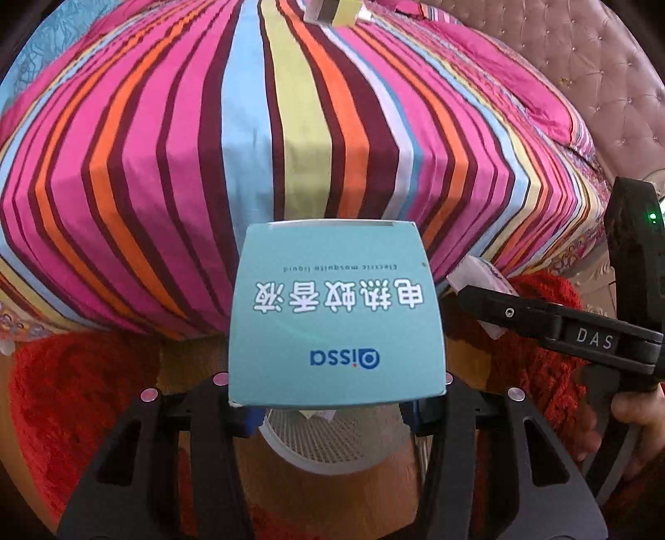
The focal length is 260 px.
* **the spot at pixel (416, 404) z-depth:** 7.2 centimetres
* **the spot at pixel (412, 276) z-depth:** 8.4 centimetres
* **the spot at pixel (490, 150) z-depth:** 19.9 centimetres
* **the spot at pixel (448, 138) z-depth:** 17.8 centimetres
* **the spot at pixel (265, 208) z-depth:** 16.0 centimetres
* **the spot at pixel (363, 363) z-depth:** 7.0 centimetres
